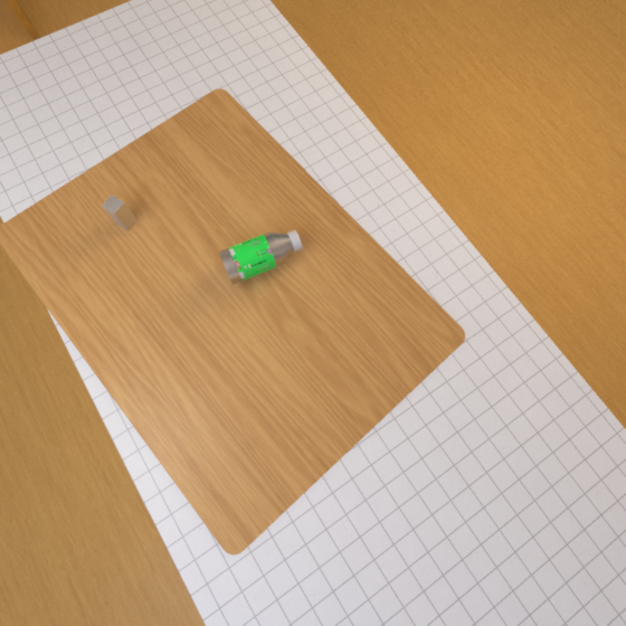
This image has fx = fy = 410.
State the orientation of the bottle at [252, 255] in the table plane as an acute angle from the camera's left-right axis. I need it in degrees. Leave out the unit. 24
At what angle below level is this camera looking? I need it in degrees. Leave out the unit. 73
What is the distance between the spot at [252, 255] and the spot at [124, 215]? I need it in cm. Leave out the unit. 20.7
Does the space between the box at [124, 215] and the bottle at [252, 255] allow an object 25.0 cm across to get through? No.
